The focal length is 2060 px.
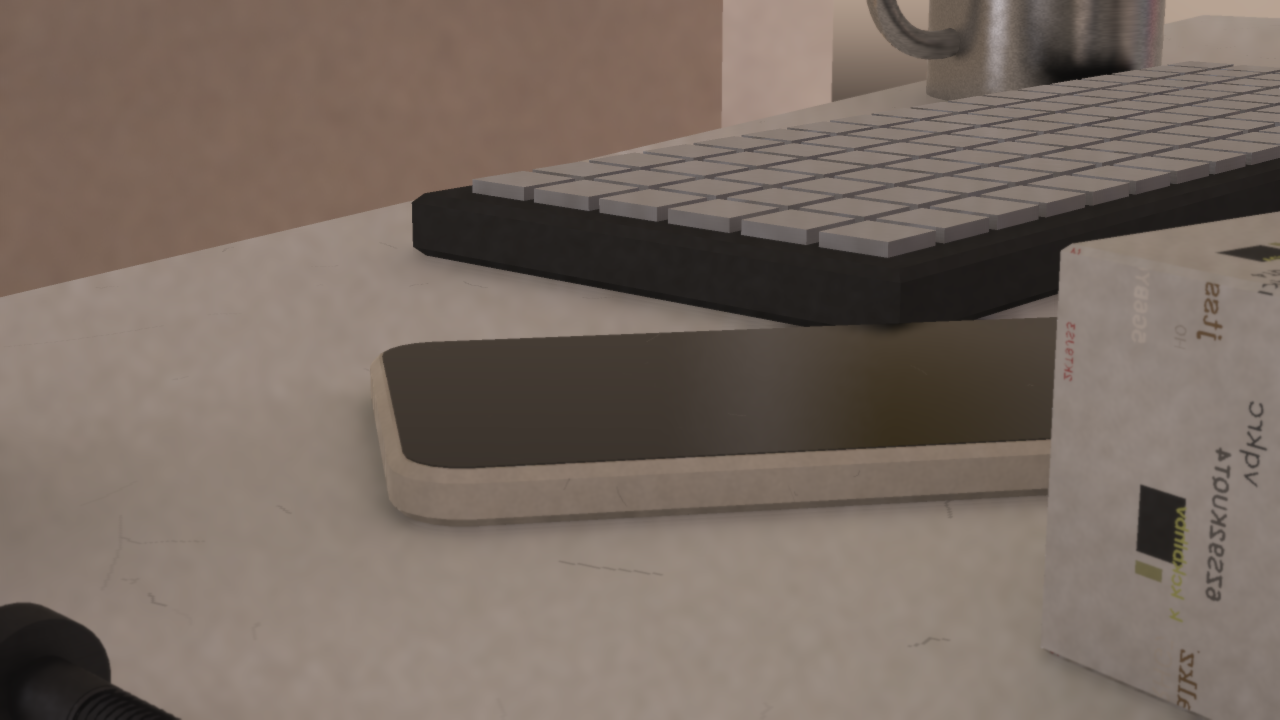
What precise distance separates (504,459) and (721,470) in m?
0.03

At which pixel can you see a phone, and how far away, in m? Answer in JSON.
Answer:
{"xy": [715, 420], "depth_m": 0.298}

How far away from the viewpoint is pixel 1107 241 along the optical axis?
0.732 ft

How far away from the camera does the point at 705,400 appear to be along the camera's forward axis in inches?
12.14

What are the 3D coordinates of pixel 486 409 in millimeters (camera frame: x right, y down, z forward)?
(-23, 7, 303)

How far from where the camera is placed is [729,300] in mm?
400

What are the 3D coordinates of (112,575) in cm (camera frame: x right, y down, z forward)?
(-6.6, 2.7, 25.9)

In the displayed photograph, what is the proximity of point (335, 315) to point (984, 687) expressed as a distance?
20.6 centimetres

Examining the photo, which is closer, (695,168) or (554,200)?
(554,200)

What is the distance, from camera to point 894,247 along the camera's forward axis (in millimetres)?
386

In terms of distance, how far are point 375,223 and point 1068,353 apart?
0.30m

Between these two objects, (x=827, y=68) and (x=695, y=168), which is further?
(x=827, y=68)

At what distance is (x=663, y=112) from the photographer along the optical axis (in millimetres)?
1217

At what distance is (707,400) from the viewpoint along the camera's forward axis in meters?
0.31

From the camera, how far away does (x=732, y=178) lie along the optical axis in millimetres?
456

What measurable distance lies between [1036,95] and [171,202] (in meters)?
0.42

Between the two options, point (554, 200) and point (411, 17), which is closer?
point (554, 200)

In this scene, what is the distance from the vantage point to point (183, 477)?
298 millimetres
